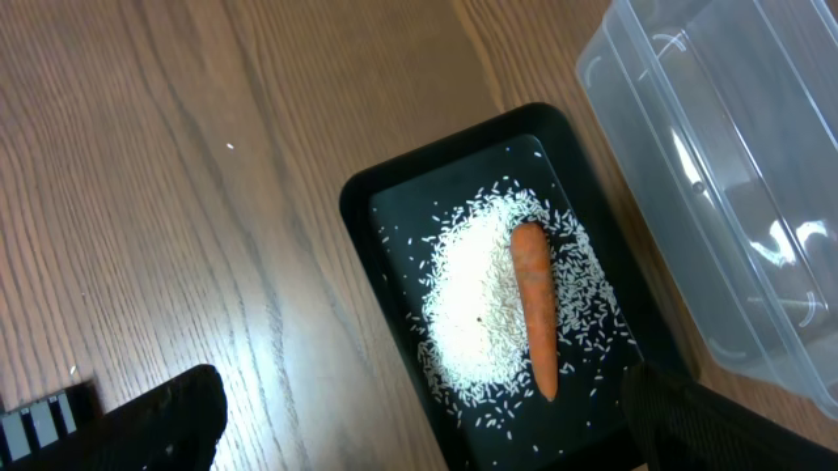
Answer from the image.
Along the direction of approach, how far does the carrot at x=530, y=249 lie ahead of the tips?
Approx. 8.6 inches.
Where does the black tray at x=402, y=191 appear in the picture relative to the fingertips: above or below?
Above.
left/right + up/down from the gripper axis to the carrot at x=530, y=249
3.3 inches to the right, 3.1 inches down.
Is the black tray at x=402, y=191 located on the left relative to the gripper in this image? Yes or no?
Yes.
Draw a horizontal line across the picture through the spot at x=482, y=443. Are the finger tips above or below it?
Above.
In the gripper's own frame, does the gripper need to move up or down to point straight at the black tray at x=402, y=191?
Down.
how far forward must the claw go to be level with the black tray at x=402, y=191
Approx. 10.3 inches.
